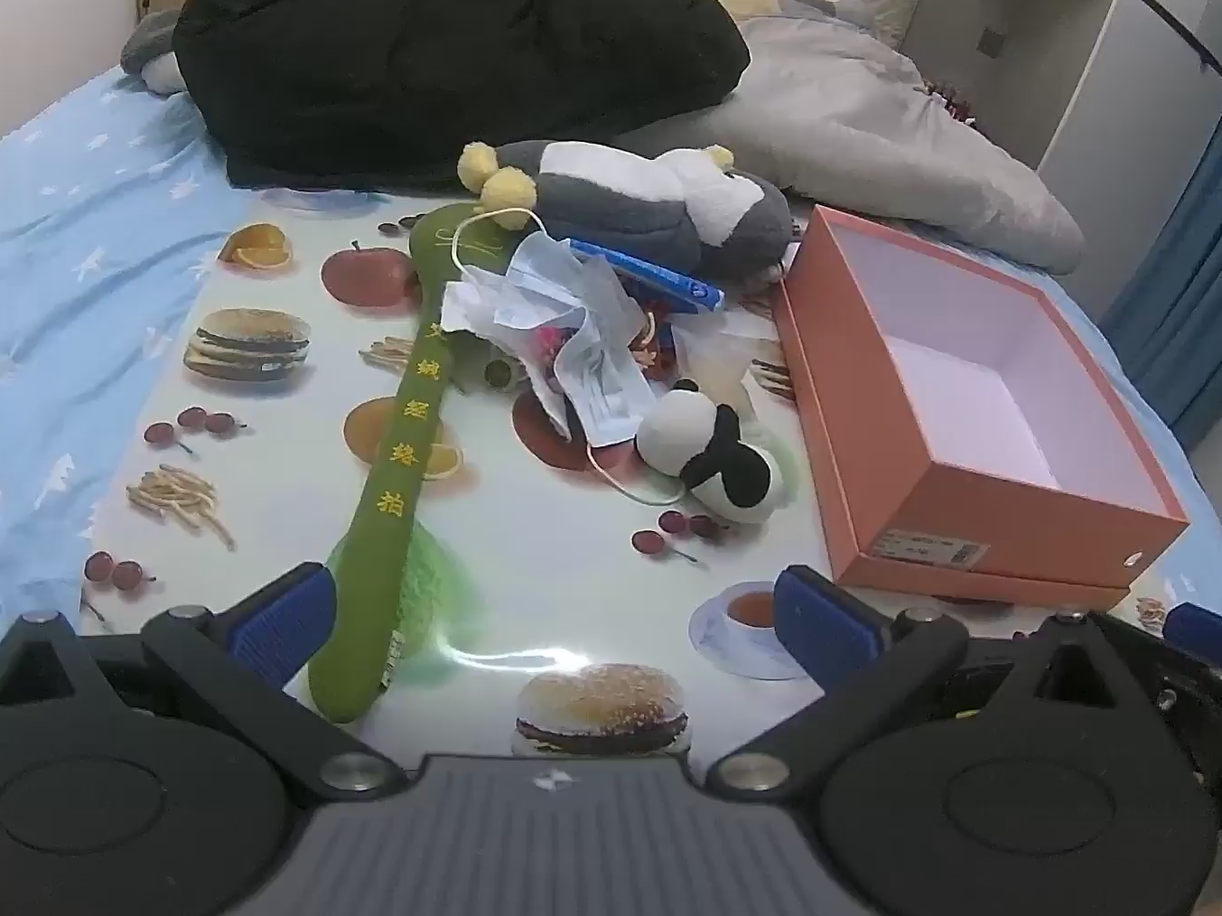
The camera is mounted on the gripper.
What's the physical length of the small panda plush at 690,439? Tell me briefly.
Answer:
Around 10.3 cm, longest side.
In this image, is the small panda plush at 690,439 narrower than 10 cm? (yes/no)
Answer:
Yes
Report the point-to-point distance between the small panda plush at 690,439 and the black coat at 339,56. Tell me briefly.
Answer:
About 51.7 cm apart.
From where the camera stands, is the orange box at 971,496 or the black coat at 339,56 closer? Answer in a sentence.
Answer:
It looks like the orange box is nearer.
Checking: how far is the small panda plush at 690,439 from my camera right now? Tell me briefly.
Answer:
Looks like 43.2 cm.
